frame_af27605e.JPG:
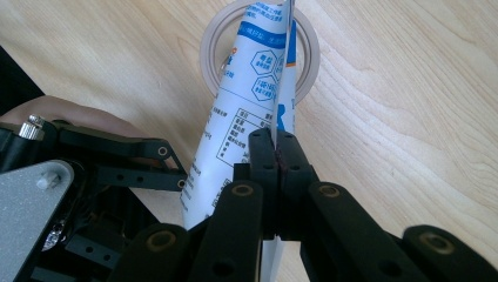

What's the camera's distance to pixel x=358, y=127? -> Approx. 262 mm.
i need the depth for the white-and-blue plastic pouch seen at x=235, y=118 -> Approx. 135 mm.
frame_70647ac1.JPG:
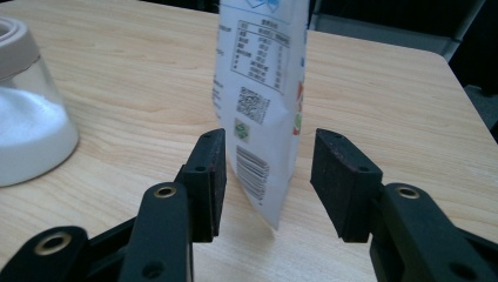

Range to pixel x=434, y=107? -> Approx. 300 mm.
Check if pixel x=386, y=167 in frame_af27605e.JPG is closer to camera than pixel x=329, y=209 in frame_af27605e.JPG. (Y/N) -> N.
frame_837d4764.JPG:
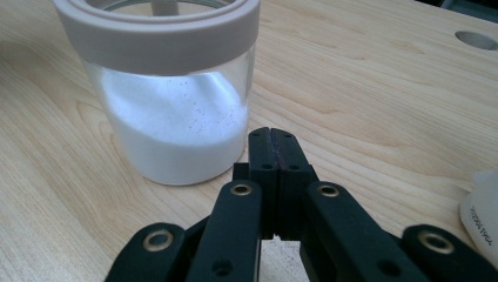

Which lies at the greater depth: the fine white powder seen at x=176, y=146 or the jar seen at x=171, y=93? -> The fine white powder.
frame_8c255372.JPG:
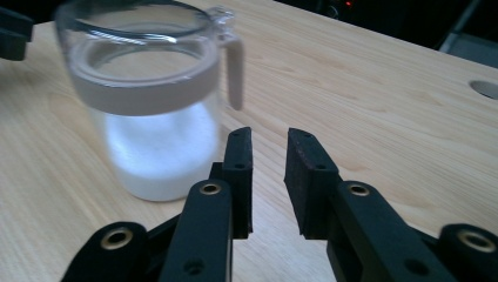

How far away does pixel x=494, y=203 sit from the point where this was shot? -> Approx. 195 mm.
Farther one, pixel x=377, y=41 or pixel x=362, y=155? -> Pixel x=377, y=41.
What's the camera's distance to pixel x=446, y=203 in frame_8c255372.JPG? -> Approx. 191 mm.
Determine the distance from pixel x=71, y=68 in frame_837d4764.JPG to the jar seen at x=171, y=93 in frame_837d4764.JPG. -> Approx. 173 mm.
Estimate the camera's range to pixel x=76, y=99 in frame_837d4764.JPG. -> Approx. 189 mm.
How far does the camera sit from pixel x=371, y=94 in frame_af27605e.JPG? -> Approx. 261 mm.
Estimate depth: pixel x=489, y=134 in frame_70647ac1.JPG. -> Approx. 266 mm.
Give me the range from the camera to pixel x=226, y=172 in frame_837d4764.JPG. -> Approx. 156 mm.
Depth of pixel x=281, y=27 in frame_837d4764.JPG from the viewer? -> Approx. 296 mm.
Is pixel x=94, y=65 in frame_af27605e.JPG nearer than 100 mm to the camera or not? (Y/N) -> N.
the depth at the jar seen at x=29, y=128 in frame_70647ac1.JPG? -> Approx. 170 mm.
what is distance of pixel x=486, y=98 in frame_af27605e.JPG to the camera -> Approx. 262 mm.
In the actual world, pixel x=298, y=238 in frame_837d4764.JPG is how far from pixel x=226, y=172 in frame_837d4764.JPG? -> Approx. 82 mm.
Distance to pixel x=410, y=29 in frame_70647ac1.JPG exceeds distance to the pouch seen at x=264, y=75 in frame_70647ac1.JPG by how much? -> Approx. 1299 mm.
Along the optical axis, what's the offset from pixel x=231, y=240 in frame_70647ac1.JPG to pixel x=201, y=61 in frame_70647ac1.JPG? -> Approx. 189 mm.
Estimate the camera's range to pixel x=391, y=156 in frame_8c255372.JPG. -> Approx. 224 mm.
